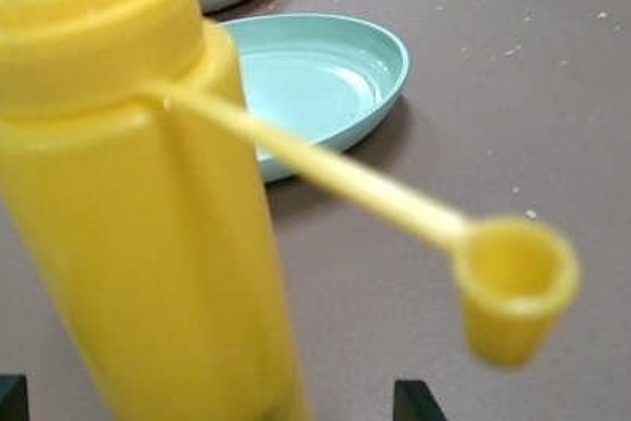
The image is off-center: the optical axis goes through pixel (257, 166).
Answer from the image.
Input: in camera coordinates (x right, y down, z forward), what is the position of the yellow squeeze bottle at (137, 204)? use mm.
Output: (-18, 6, 95)
